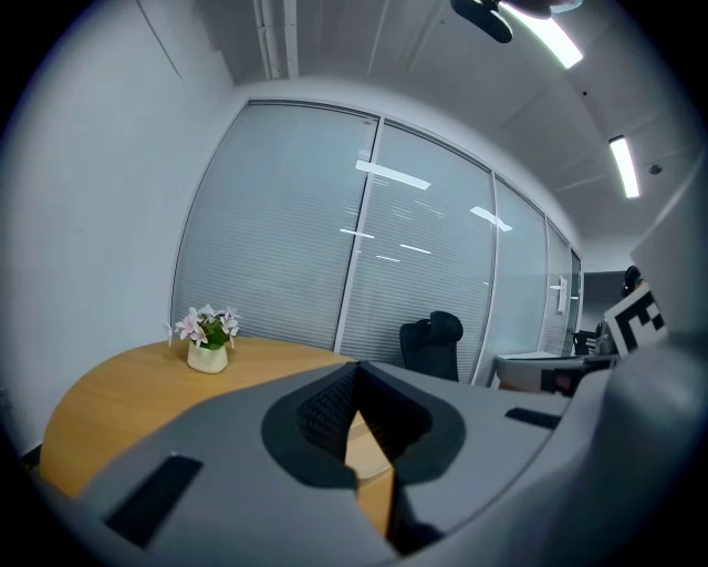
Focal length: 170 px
What's the camera depth reading for pixel [337, 138], in m?
Answer: around 0.854m
Guess how far pixel [461, 280] is from the lens. Give it in m.
Answer: around 1.001m
Is it the case that pixel [267, 143] lies farther from the camera than pixel [471, 316]? Reply YES or NO.
Answer: NO
what depth is pixel [316, 260] at
Give it in m.
Answer: around 0.846m
Camera distance of pixel [406, 289], in m?
Answer: around 0.930m
